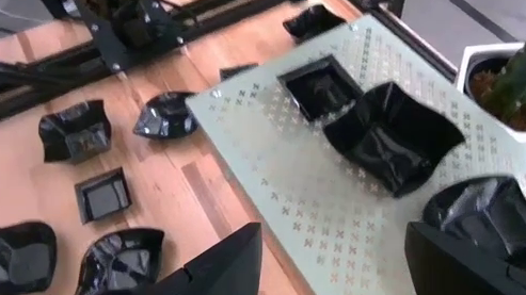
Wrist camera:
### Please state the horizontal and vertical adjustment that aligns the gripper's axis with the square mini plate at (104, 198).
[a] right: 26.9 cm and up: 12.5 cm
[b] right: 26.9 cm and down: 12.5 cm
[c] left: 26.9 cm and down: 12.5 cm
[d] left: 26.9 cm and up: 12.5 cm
c

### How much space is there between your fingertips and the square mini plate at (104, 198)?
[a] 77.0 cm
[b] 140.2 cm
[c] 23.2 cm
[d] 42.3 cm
d

